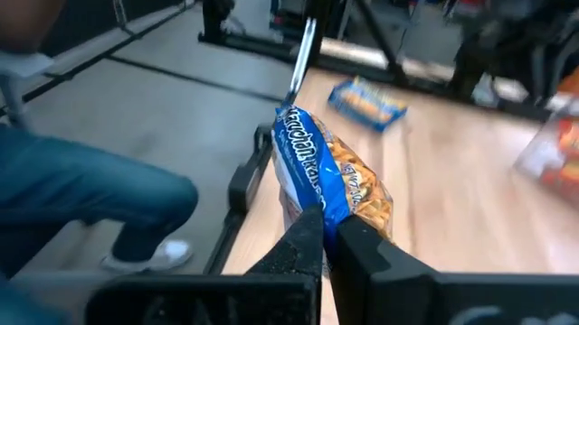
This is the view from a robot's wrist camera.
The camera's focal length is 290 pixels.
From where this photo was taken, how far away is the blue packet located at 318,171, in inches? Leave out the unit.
4.2
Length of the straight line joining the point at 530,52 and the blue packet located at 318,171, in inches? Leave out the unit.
14.9
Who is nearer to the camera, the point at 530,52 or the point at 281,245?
point at 281,245
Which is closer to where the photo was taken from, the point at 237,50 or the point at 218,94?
point at 237,50
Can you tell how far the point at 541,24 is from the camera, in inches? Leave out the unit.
12.9
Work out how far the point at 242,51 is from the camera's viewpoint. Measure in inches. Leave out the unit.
28.5
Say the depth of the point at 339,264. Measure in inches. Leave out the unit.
3.1
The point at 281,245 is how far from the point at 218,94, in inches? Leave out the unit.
83.9
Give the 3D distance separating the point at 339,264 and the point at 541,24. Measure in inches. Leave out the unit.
16.2
